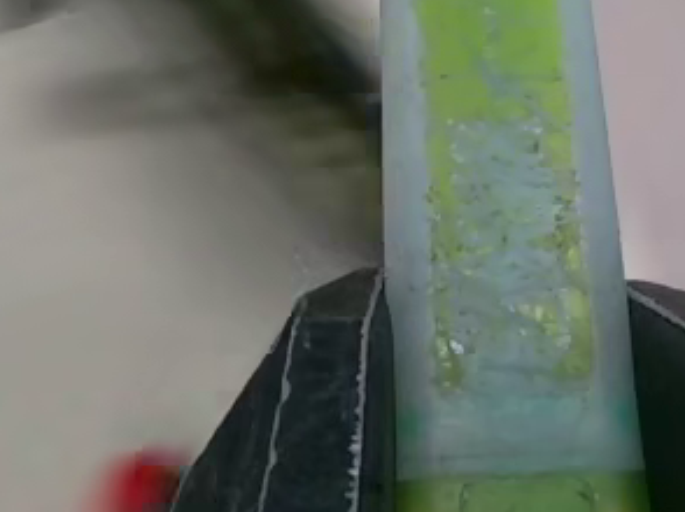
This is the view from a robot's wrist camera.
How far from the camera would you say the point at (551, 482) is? 8.3 centimetres
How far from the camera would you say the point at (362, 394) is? 7.2 centimetres
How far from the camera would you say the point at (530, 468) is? 8.3 centimetres
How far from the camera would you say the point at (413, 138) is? 10.0 centimetres
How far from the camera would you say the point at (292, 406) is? 7.1 centimetres
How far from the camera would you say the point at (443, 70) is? 10.2 centimetres
